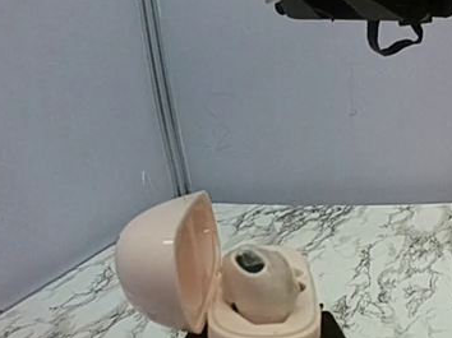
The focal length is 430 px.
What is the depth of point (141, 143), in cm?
95.7
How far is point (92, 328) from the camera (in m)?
0.515
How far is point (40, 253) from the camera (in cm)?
68.0
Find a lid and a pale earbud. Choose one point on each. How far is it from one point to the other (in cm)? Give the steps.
Lid: pixel (169, 250), depth ≈ 6.8 cm
Pale earbud: pixel (259, 282), depth ≈ 6.9 cm
Offset across the image ≈ 1.6 cm
Depth offset = 6.9 - 6.8 = 0.1 cm
Straight-line distance = √(offset across the image² + depth offset²) = √(1.6² + 0.1²) = 1.6 cm
